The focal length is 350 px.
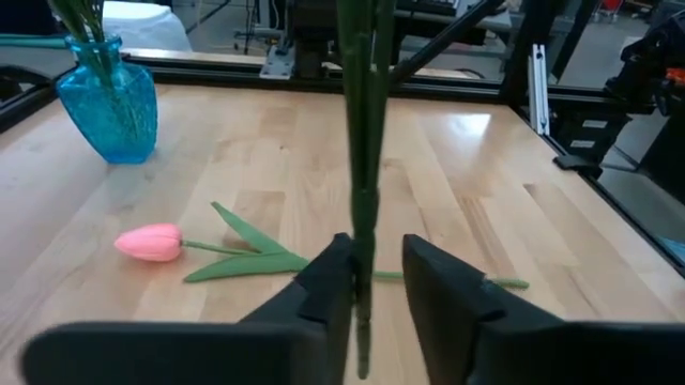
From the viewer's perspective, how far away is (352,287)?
95 mm

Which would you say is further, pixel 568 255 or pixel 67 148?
pixel 67 148

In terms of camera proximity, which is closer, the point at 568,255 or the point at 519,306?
the point at 519,306

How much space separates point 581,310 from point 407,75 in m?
0.441

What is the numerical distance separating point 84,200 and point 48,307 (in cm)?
12.5

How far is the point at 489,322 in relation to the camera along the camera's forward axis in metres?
0.058

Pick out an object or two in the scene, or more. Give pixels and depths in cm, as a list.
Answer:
- pink tulip (151, 243): 26.7 cm

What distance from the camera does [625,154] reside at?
231.5cm

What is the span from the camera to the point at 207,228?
1.041 feet

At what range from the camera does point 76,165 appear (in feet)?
1.237

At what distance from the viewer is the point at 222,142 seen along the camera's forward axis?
438 millimetres

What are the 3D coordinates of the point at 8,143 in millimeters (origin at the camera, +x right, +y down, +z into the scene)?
(-391, -61, 398)

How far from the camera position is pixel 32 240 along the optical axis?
0.947ft

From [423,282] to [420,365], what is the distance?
176 millimetres

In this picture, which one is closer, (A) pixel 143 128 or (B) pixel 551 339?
(B) pixel 551 339

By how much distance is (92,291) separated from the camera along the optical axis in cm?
25.5

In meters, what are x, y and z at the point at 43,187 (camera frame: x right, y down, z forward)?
(-0.301, -0.008, 0.342)

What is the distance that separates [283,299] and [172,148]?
1.353ft
